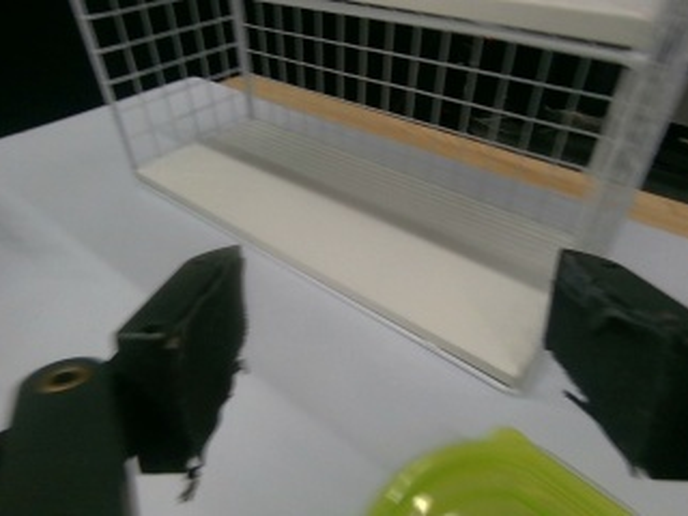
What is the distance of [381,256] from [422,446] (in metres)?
0.142

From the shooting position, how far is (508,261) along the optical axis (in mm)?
339

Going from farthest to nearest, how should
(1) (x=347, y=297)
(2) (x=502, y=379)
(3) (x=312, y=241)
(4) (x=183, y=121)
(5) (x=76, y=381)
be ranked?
1. (4) (x=183, y=121)
2. (3) (x=312, y=241)
3. (1) (x=347, y=297)
4. (2) (x=502, y=379)
5. (5) (x=76, y=381)

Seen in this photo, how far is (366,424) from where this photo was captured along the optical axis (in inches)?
10.14

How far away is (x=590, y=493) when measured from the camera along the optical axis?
22.5 cm

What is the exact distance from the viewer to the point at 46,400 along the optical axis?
6.1 centimetres

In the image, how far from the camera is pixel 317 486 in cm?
23.2

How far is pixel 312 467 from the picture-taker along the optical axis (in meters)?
0.240

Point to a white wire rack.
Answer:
(635,119)

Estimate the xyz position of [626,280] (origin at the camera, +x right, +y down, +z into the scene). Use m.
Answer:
(0.050, 0.004, 0.082)

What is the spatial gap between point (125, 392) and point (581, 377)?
7.8 cm

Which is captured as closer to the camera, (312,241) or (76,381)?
(76,381)

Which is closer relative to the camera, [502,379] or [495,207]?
[502,379]

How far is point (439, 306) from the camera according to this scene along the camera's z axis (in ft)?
1.007

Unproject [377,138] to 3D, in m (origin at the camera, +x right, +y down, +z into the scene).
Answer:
(0.035, -0.124, 0.487)

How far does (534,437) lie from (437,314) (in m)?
0.089

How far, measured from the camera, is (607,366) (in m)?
0.078

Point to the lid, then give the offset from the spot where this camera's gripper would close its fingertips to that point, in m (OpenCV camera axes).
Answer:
[497,486], offset (0.066, 0.107, 0.116)

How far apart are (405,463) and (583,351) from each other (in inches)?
7.06
